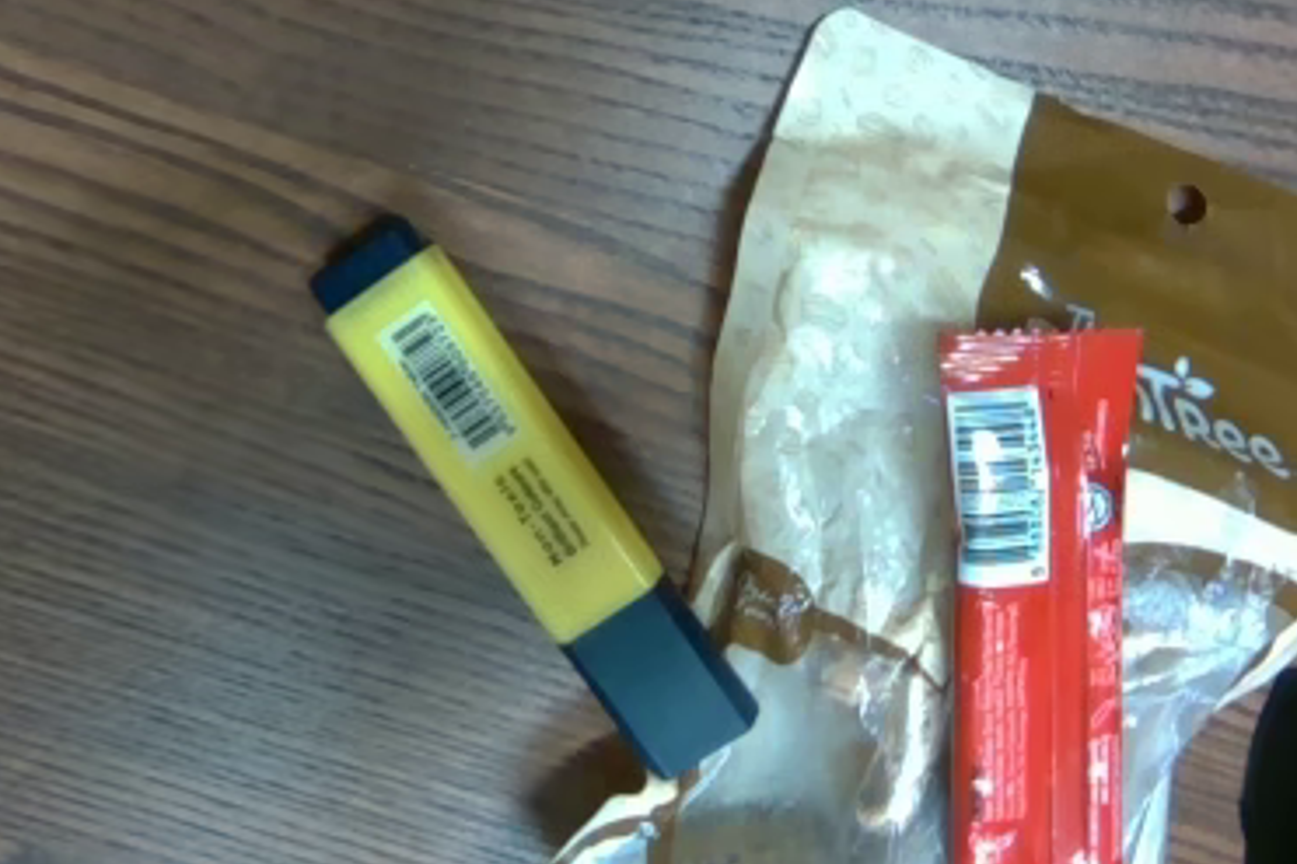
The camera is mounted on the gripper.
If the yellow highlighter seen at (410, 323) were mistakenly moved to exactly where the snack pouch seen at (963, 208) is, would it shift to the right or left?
right
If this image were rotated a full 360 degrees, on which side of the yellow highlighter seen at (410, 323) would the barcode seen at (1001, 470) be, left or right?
right
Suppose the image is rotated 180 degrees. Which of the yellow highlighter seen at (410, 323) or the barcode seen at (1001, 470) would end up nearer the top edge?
the barcode
